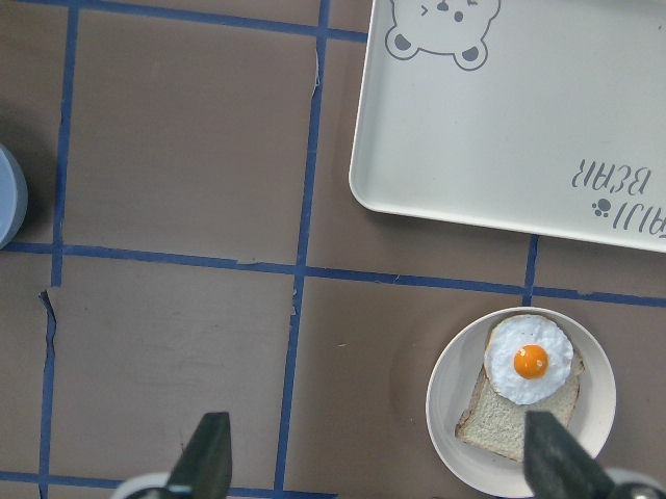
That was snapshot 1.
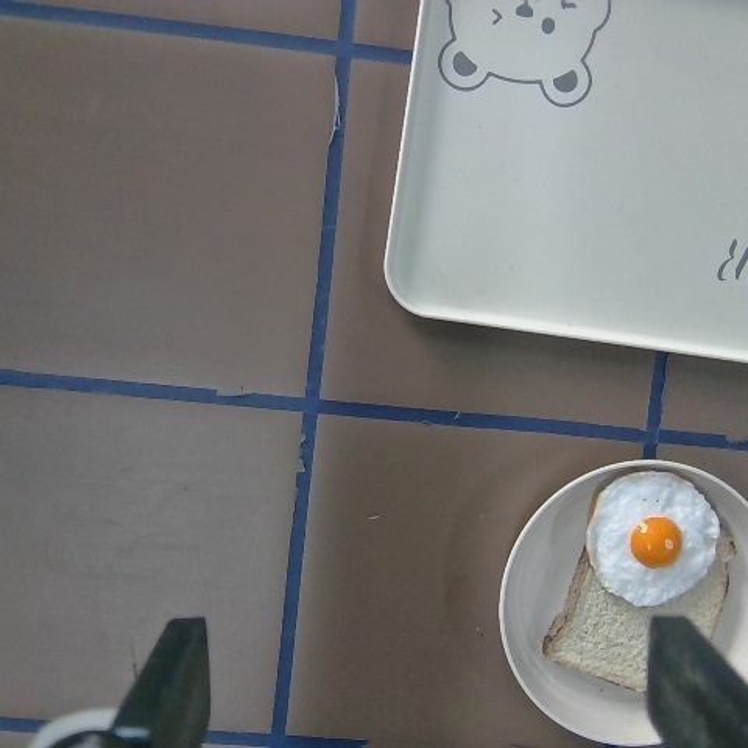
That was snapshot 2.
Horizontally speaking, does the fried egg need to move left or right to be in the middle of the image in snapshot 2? Left.
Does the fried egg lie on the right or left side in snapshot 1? Right.
